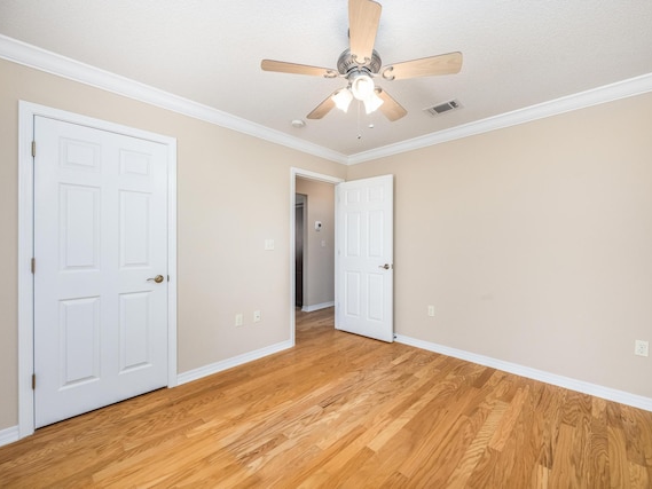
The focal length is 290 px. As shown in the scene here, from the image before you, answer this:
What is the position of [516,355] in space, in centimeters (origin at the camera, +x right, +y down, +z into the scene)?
(180, 105, 263)

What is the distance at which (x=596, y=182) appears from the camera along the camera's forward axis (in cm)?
223

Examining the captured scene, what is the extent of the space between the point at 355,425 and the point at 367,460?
0.31 metres

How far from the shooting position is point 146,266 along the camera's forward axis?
2381mm

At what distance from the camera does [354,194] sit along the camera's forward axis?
12.5 feet

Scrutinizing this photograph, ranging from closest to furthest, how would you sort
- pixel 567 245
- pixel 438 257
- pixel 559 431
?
pixel 559 431
pixel 567 245
pixel 438 257

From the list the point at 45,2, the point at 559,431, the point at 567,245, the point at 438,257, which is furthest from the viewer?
the point at 438,257

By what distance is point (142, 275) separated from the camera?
7.77 feet

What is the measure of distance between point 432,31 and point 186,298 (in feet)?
8.87

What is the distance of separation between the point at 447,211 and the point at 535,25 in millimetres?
1790

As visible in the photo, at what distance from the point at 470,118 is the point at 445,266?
1.53 metres

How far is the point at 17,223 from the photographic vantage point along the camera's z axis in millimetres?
1884

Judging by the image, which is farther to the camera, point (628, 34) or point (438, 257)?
point (438, 257)

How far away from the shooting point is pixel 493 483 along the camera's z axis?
1448 mm

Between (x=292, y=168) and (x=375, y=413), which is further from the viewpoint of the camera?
(x=292, y=168)

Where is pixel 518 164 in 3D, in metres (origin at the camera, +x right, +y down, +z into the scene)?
(1.82, -0.76, 2.63)

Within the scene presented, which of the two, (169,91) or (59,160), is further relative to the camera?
(169,91)

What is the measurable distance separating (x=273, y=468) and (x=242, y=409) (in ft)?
2.15

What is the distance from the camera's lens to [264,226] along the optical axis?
316cm

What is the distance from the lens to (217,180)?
2.79m

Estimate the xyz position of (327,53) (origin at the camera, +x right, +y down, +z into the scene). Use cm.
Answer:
(1, -123, 184)

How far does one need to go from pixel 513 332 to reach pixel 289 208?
264 centimetres

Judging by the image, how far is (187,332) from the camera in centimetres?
261
